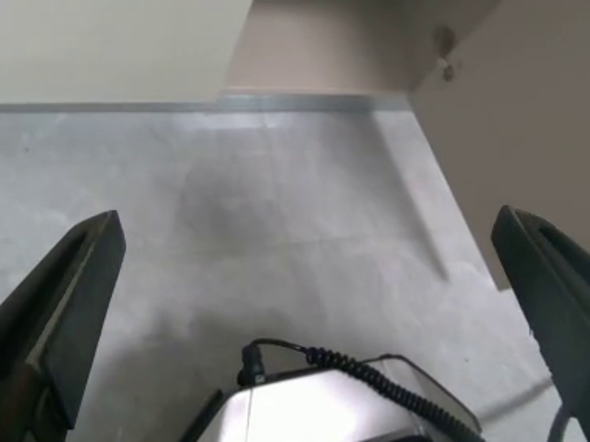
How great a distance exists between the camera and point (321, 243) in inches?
36.84

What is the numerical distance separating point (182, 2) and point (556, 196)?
0.584 metres

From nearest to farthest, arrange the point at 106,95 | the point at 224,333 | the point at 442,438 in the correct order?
the point at 442,438, the point at 106,95, the point at 224,333

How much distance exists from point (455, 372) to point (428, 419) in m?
0.378

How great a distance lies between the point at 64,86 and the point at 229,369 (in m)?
0.493

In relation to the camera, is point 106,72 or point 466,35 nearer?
point 106,72

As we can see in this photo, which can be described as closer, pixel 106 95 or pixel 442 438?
pixel 442 438

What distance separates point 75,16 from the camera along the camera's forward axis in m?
0.569

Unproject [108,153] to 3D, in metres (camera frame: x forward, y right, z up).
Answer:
(0.833, -0.312, 0.113)

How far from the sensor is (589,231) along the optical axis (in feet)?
2.363

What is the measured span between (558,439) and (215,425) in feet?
2.386

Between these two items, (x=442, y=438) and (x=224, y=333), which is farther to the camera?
(x=224, y=333)

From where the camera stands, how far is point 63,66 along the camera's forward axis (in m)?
0.641

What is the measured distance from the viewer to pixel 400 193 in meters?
1.034

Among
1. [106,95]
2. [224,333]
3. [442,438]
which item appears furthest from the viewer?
[224,333]

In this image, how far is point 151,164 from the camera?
2.811 feet

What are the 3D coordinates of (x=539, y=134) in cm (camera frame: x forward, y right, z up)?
(76.1, 35.9, 12.7)

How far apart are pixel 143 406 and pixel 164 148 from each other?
428mm

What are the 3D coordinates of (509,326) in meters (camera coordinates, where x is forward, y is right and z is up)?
(1.033, 0.437, -0.215)

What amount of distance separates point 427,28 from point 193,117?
1.463ft

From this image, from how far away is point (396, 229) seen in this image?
3.292 ft

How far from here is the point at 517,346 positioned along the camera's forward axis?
102.5cm

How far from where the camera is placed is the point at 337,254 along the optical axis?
3.083ft
